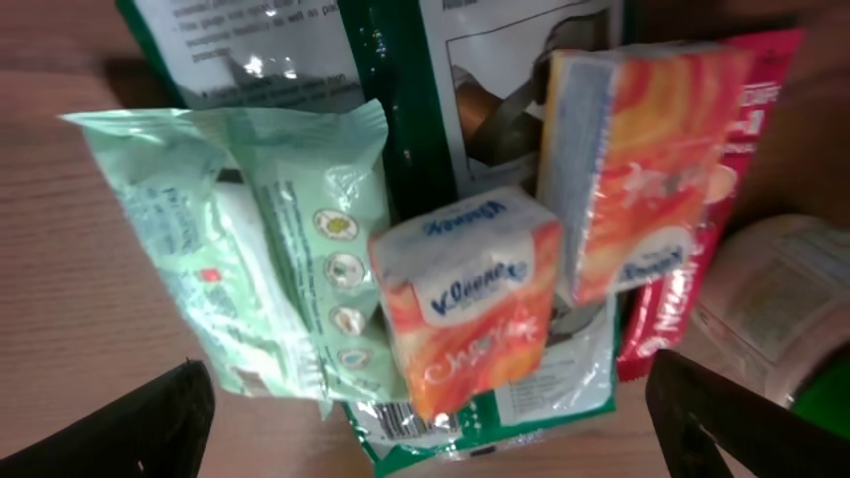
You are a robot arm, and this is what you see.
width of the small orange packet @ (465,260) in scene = 52 millimeters
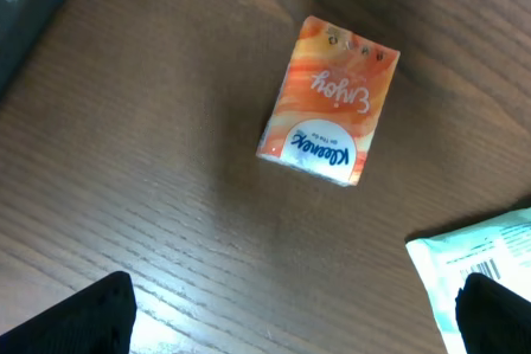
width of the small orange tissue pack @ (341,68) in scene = 51 millimeters
